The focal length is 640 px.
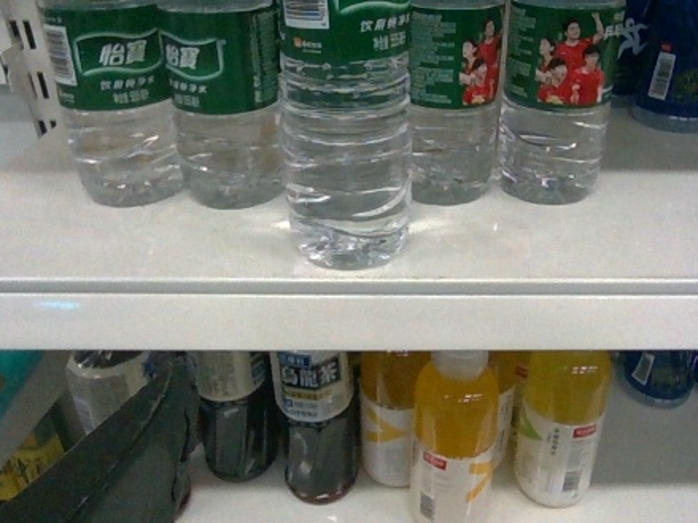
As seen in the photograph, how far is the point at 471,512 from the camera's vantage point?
497 millimetres

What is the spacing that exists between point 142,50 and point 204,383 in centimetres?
27.1

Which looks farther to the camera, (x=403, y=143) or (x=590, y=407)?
(x=590, y=407)

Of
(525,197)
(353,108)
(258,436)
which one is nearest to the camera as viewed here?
(353,108)

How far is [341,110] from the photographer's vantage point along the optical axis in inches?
10.85

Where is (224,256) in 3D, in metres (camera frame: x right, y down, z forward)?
(-0.064, -0.003, 0.338)

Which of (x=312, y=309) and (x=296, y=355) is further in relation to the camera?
(x=296, y=355)

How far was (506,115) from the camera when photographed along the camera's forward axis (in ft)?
1.20

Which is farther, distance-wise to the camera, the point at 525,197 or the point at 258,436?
the point at 258,436

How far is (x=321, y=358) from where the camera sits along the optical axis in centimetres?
47.0

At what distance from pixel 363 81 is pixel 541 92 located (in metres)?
0.13

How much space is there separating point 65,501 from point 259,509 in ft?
1.69

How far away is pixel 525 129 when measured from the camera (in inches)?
14.17

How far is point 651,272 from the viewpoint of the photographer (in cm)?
31.3

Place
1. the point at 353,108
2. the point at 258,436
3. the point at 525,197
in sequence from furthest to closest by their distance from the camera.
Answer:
the point at 258,436 > the point at 525,197 > the point at 353,108

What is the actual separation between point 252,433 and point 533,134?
345 millimetres

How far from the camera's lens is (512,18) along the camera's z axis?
0.34 metres

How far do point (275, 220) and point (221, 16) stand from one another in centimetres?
11.4

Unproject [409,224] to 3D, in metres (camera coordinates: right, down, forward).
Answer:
(0.035, -0.021, 0.362)

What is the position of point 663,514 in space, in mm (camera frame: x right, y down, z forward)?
(265, 214, 525)

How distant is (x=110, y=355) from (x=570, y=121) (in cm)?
34.4

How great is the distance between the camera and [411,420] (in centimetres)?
51.1

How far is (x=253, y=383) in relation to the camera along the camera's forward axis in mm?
528
